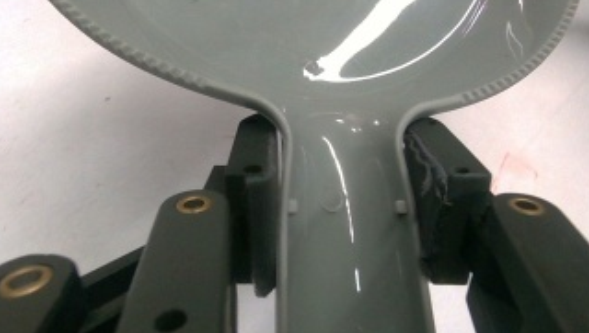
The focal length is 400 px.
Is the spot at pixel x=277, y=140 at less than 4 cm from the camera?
No
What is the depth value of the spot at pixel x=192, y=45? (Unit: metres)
0.129 m from the camera.
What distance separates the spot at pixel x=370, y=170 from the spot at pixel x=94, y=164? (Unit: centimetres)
Estimated: 14.6 cm.
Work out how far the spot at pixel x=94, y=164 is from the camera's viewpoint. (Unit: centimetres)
Depth: 19.1 cm.
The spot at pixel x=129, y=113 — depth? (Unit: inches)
It's roughly 8.2 in from the lens.
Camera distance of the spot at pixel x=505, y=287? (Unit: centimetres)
Roughly 7.0 cm from the viewpoint.
